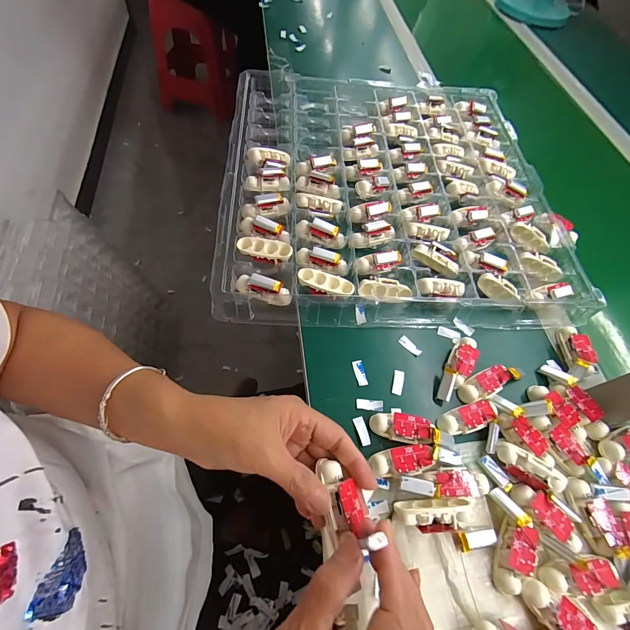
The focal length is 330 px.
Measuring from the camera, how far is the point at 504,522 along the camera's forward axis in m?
0.294

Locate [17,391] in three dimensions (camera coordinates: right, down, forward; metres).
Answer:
(-0.248, 0.063, 0.276)

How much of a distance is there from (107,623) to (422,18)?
6.035ft

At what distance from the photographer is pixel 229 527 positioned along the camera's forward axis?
1.637 feet

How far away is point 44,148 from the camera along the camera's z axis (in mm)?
1193

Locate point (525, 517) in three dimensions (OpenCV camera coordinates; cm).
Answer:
(17.9, 17.3, 28.2)

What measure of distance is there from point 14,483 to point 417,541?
0.989 feet

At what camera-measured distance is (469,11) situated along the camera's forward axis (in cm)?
120.4

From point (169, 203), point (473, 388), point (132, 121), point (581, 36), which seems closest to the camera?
point (473, 388)

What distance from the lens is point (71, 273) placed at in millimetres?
773

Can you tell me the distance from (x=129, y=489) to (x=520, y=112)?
4.445 feet

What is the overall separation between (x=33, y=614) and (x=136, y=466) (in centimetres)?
14.9

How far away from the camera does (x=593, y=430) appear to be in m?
0.340

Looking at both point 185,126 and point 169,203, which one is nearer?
point 169,203

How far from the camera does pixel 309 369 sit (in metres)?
0.357

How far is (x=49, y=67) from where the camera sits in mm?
1128

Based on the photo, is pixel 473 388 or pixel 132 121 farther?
pixel 132 121

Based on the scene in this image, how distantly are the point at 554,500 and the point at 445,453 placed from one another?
101 millimetres

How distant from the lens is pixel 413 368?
14.42 inches

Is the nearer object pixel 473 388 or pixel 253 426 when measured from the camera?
pixel 253 426

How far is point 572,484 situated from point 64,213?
1063mm

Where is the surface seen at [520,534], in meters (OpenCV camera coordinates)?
(0.174, 0.185, 0.280)

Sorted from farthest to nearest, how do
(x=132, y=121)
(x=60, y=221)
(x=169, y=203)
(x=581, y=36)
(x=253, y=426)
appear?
(x=132, y=121) > (x=169, y=203) > (x=581, y=36) > (x=60, y=221) > (x=253, y=426)
